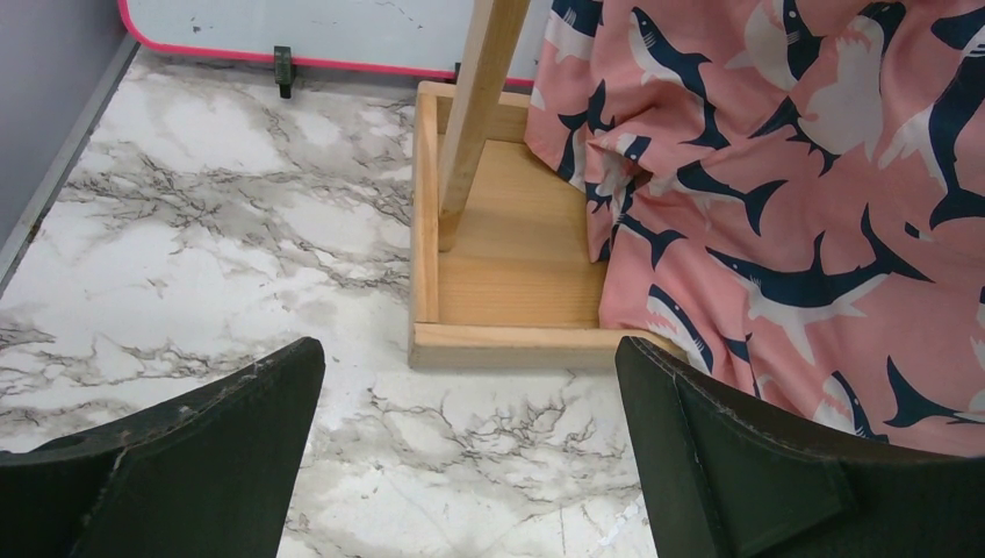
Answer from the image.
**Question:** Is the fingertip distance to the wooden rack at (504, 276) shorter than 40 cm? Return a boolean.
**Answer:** true

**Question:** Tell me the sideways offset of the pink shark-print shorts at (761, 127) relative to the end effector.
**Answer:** 0.209 m to the right

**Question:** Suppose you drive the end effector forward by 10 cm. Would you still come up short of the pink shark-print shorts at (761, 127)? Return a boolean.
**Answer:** true

